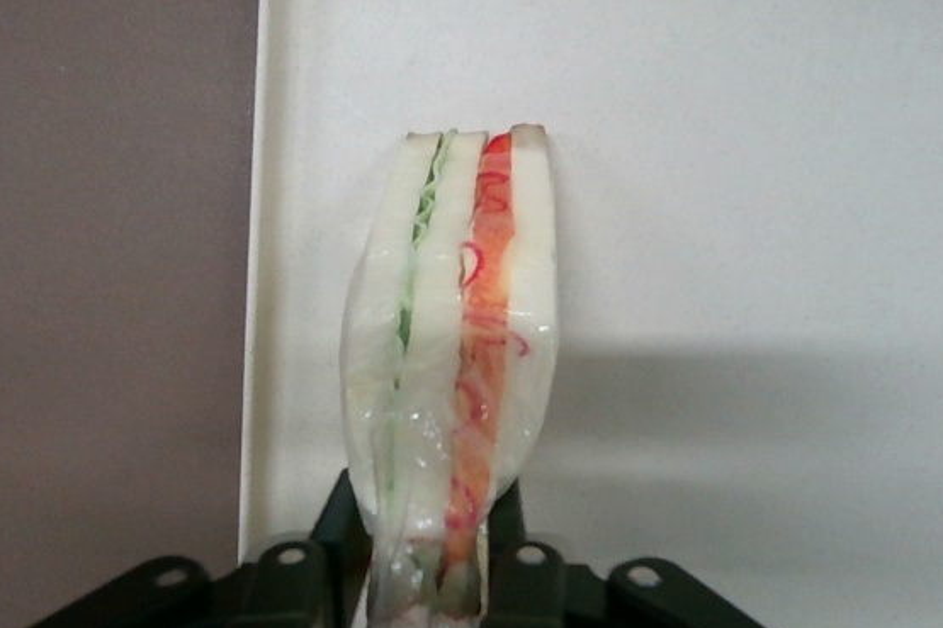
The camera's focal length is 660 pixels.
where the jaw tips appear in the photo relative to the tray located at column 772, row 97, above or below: below
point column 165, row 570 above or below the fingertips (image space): below
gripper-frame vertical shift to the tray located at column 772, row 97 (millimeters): up by 106
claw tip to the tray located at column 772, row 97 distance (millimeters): 167
